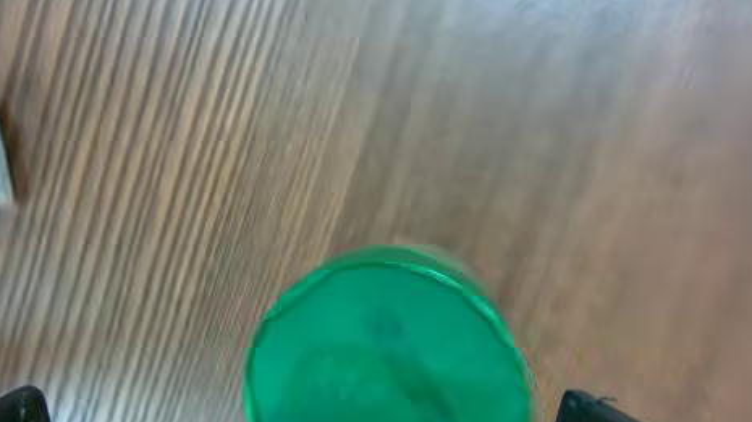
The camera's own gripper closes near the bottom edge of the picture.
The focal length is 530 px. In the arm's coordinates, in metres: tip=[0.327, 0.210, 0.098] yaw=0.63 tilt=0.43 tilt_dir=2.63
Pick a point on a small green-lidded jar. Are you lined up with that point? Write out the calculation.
Small green-lidded jar: pixel (388, 388)
Going straight down, the gripper lands at: (314, 388)
Offset right in the picture ≈ 0.016 m
Offset up in the picture ≈ 0.001 m
Picture right, in the arm's axes = (cos(yaw), sin(yaw)) = (cos(0.63), sin(0.63)) = (0.808, 0.589)
Picture up, in the arm's axes = (-sin(yaw), cos(yaw)) = (-0.589, 0.808)
Move = offset right × picture right + offset up × picture up = 0.016 × (0.808, 0.589) + 0.001 × (-0.589, 0.808) = (0.012, 0.010) m
Goal = tip + move = (0.327, 0.210) + (0.012, 0.010) = (0.339, 0.220) m
Length of the move = √(0.012² + 0.010²) = 0.016 m
Lined up (within 0.02 m)? 0.016 < 0.02, so yes
